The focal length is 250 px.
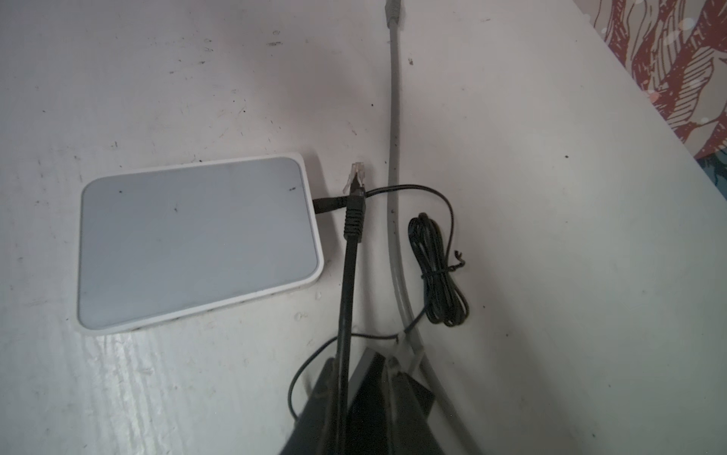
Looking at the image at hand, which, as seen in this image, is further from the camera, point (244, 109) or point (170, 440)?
point (244, 109)

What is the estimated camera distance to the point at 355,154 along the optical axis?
179 mm

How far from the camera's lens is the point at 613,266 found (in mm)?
200

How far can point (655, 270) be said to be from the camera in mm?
208

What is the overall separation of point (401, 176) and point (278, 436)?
156mm

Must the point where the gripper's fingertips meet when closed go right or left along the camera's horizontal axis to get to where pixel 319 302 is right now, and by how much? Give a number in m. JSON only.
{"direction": "left", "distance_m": 0.023}

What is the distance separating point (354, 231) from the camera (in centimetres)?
14.1

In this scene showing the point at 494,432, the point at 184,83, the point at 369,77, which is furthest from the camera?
the point at 369,77

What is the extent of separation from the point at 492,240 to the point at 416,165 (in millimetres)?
74

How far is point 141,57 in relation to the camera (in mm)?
166

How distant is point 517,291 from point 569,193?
0.335 ft

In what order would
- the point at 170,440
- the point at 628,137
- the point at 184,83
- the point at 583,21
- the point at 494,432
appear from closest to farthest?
the point at 170,440, the point at 494,432, the point at 184,83, the point at 628,137, the point at 583,21

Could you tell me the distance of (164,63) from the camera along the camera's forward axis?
168 mm

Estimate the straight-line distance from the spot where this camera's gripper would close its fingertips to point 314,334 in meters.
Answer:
0.051

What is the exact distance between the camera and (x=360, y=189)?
0.519 ft

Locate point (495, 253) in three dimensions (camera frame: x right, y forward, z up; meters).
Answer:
(0.094, 0.180, -0.020)

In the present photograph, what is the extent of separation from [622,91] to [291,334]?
15.46 inches

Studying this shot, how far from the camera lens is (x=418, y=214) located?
0.175m

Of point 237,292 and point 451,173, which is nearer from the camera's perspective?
point 237,292

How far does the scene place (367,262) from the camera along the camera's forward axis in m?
0.157

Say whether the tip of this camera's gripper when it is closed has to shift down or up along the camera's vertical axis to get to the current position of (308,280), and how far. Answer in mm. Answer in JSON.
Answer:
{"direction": "up", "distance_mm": 24}

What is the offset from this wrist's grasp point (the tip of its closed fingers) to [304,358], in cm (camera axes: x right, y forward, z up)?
(-2.9, 4.0, -1.6)

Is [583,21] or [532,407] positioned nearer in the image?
[532,407]

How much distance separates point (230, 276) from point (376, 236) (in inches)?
3.35

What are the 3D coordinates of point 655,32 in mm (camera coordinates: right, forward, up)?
(333, 290, 203)

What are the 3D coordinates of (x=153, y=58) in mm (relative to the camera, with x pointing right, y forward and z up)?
(-138, 168, 101)

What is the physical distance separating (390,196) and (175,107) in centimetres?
14.7
